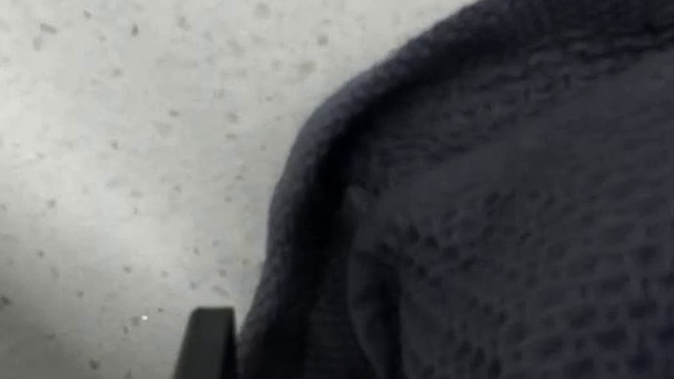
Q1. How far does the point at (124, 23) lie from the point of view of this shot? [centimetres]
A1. The depth is 19.3 cm.

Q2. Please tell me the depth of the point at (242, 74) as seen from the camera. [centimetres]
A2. Depth: 19.4 cm.

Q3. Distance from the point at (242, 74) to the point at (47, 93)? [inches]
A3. ~1.8 in

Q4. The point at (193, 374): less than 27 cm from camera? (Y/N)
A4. Y

